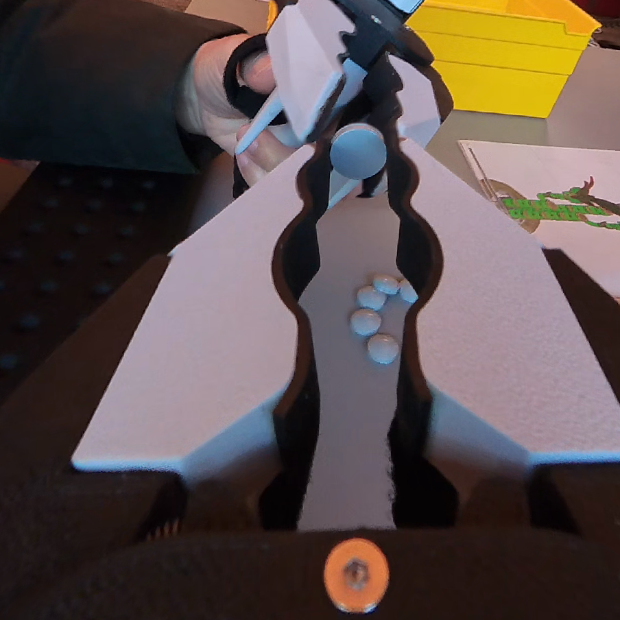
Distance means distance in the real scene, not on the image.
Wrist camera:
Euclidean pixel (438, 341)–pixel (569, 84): 635 millimeters
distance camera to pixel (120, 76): 315 millimeters
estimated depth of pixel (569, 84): 579 millimeters
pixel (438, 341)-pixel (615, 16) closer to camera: Pixel (438, 341)
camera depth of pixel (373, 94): 207 millimeters
